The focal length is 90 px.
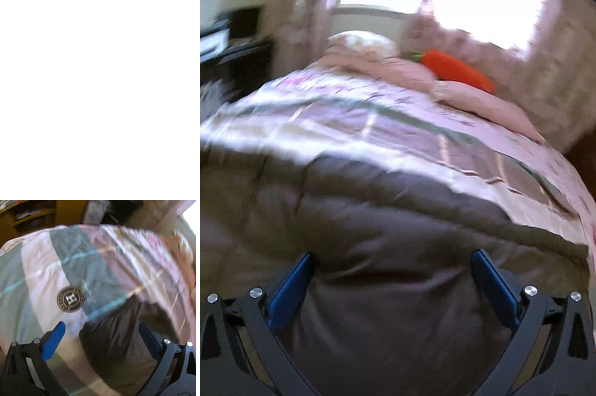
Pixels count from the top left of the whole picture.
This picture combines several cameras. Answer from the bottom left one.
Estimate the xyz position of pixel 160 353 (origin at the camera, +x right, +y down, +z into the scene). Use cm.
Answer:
(5.9, 5.4, 6.1)

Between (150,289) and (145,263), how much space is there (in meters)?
0.177

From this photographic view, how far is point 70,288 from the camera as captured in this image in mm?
301

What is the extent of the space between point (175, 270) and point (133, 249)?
0.559 meters

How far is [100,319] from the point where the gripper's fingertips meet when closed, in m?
0.175

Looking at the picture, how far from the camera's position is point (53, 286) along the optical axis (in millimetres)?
287

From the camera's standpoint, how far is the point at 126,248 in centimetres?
47.0

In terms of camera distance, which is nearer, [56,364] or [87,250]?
[56,364]

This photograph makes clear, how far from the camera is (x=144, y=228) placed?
1126 mm

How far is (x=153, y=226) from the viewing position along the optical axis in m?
1.032

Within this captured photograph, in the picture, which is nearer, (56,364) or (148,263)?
(56,364)

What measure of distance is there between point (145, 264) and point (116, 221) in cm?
157.0

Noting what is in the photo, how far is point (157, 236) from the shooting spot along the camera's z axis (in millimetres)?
757

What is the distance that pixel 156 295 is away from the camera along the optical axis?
1.435ft

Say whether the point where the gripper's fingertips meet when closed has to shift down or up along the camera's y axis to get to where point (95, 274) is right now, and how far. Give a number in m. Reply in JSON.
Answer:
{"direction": "up", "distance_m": 0.121}

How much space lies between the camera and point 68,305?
0.285 m

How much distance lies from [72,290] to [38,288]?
12.1cm

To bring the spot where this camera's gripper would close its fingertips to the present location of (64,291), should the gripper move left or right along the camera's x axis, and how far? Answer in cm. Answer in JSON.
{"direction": "left", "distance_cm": 11.5}

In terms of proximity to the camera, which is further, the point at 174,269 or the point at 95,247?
the point at 174,269

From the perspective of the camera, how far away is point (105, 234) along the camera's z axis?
457 mm

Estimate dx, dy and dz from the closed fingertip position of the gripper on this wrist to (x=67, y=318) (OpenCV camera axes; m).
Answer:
(-0.099, 0.034, 0.144)

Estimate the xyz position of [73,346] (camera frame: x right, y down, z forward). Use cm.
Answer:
(-7.9, 15.8, 26.3)

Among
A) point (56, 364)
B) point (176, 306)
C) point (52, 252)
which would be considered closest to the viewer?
point (56, 364)

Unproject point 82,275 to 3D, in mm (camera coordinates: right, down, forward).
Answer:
(-58, -81, 326)

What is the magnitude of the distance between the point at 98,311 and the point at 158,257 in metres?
0.671

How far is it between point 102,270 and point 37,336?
13.48 inches

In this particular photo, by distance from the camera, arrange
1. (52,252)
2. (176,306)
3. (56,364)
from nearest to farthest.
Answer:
(56,364) → (52,252) → (176,306)
